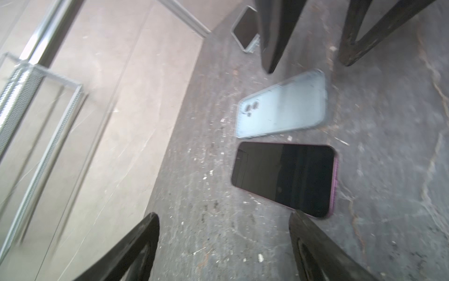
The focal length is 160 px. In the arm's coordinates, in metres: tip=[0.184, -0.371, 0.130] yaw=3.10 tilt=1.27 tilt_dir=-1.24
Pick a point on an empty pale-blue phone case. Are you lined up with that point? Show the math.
Empty pale-blue phone case: pixel (284, 107)
Spot straight below the gripper: (313, 235)
Error right in the picture ≈ 0.013 m (as if seen from straight overhead; perspective puts the point's pixel left of the landing spot)
Error up in the picture ≈ 0.153 m
Picture right, in the arm's axes = (cos(yaw), sin(yaw)) = (cos(3.10), sin(3.10)) = (-0.999, 0.042)
Picture up, in the arm's axes = (-sin(yaw), cos(yaw)) = (-0.042, -0.999)
Move = error right * picture right + error up * picture up = 0.013 * (-0.999, 0.042) + 0.153 * (-0.042, -0.999) = (-0.019, -0.152) m
Target = tip + move = (0.184, -0.371) + (-0.019, -0.152) = (0.165, -0.523) m
Length of the move = sqrt((-0.019)^2 + (-0.152)^2) = 0.153 m
Lined up (within 0.02 m)? 0.153 >= 0.02, so no
